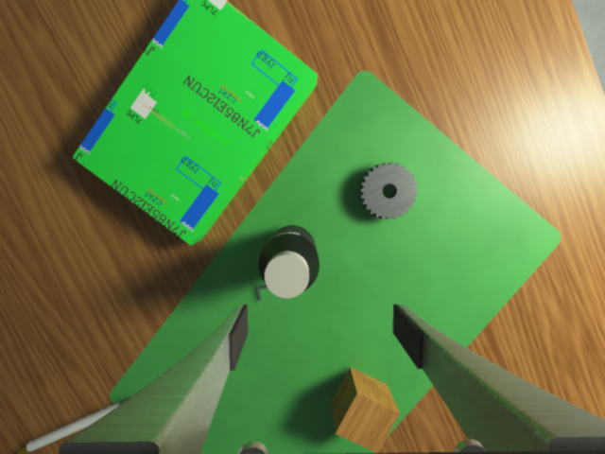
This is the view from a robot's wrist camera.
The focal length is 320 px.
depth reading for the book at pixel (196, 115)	27.9 cm
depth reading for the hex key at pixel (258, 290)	32.2 cm
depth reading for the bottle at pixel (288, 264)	21.1 cm
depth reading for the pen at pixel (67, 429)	33.1 cm
